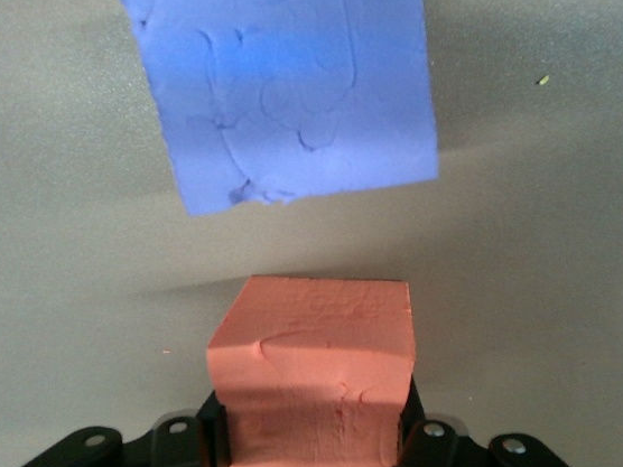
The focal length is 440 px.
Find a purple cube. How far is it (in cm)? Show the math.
Pixel: (281, 80)
Opposite edges: (151, 92), (427, 64)
Apparent span = √((427 − 151)² + (92 − 64)²) = 277 px
Physical span ≈ 5.9 cm
Depth = focal length × physical span / apparent span = 440 × 5.9 / 277 = 9.4 cm
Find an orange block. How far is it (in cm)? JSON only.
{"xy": [316, 348], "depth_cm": 12.3}
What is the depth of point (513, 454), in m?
0.10
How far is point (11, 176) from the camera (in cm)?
15.9
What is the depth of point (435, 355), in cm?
19.0
